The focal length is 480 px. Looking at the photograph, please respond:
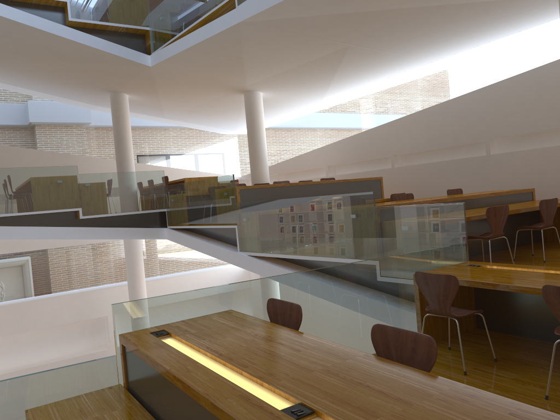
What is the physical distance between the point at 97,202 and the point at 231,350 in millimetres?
7267

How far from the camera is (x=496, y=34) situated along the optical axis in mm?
7699

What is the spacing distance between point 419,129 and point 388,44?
2041 mm

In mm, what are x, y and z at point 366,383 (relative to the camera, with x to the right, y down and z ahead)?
(328, 661, 1846)

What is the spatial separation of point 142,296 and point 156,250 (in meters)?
2.57

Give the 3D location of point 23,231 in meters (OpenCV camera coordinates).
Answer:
(-4.38, 0.36, 8.27)

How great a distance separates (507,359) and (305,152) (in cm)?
964

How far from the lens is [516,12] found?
271 inches

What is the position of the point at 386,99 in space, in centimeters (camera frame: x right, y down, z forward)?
(226, -234, 1024)

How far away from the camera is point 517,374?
3302 millimetres

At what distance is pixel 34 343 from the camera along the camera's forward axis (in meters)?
12.7

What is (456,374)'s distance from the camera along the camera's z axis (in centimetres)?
338

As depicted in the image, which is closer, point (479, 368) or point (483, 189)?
point (479, 368)

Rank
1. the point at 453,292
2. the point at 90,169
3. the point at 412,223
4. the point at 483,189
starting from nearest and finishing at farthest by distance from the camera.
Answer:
the point at 453,292 → the point at 412,223 → the point at 483,189 → the point at 90,169

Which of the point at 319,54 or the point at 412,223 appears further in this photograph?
the point at 319,54

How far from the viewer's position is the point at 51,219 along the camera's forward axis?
8.74 metres

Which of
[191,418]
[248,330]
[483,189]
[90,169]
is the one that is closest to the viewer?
[191,418]

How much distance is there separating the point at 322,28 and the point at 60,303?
32.1 ft

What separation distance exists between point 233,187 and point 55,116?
7772 millimetres

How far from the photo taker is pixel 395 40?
7857mm

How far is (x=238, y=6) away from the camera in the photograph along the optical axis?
6975 mm

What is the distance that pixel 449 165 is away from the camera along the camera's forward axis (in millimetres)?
8926

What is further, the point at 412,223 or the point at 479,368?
the point at 412,223
